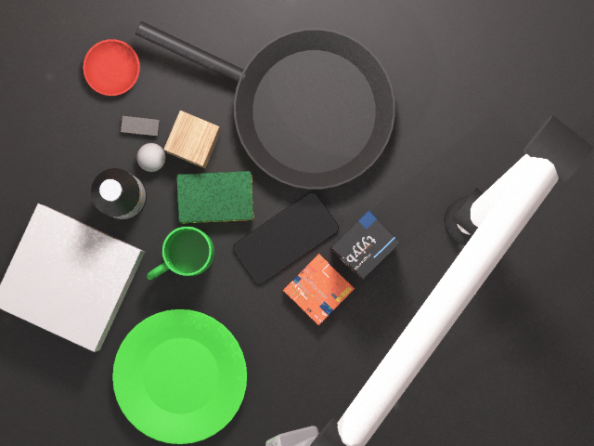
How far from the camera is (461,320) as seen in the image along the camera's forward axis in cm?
240.5

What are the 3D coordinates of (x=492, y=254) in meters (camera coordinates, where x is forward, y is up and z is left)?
(1.904, -0.037, -0.233)

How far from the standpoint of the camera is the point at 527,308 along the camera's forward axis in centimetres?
240.6

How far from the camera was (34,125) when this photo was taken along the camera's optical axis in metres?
2.416

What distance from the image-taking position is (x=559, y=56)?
7.941 ft

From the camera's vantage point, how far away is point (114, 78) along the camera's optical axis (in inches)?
95.08

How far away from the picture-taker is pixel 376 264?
228.4 centimetres

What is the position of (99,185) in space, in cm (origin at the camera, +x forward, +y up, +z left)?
(226.8, 5.3, 28.0)

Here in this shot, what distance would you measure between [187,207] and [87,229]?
6.02 inches

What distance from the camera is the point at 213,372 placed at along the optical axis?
7.868 ft

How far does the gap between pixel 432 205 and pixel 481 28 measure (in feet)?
0.916

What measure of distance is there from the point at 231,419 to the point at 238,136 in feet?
1.380

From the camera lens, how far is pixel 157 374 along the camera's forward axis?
2.398 meters

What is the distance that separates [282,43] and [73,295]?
48.6cm
